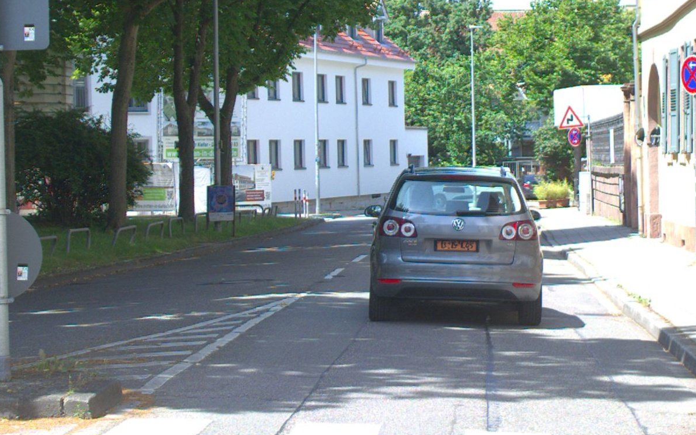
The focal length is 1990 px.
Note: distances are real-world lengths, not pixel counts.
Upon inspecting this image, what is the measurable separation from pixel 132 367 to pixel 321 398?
240 centimetres

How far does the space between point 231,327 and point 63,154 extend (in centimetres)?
2658

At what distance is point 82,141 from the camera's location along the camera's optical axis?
45.9 metres

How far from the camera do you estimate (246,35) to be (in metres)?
56.6

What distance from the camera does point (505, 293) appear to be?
19072 mm

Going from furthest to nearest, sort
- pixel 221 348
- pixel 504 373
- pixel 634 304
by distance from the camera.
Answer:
pixel 634 304, pixel 221 348, pixel 504 373

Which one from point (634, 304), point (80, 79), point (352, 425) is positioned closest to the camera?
point (352, 425)

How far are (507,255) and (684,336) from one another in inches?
74.5

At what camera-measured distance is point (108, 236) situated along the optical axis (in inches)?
1657

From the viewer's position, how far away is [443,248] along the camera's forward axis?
19.1 metres

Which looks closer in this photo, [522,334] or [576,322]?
[522,334]

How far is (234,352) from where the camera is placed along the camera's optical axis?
16.8 metres

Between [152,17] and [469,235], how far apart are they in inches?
1053

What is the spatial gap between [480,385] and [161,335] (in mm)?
5095

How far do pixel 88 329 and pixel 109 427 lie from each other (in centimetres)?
835

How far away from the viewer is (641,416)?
43.6ft

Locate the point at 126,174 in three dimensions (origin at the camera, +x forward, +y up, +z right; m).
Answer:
(45.91, 0.98, -5.11)

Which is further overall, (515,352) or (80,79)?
(80,79)

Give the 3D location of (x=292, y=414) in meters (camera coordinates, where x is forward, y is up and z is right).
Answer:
(12.75, -1.25, -0.36)

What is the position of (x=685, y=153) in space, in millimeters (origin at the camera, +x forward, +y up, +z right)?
(38641, 1229, 6516)

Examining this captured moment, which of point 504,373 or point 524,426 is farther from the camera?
point 504,373

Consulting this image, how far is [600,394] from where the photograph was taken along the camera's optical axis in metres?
14.3

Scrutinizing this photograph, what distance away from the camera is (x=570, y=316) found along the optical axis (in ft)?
74.5
